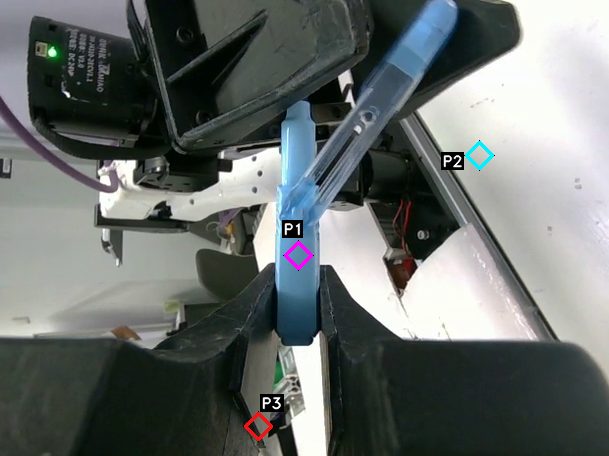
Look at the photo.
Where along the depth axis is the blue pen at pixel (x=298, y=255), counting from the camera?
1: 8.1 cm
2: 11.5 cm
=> 2: 11.5 cm
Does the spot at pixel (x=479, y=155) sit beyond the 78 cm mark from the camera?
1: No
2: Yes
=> 1: No
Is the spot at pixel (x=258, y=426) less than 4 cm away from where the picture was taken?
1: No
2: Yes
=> 1: No
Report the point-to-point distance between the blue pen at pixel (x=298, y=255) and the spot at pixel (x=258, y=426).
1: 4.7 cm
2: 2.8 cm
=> 1: 4.7 cm
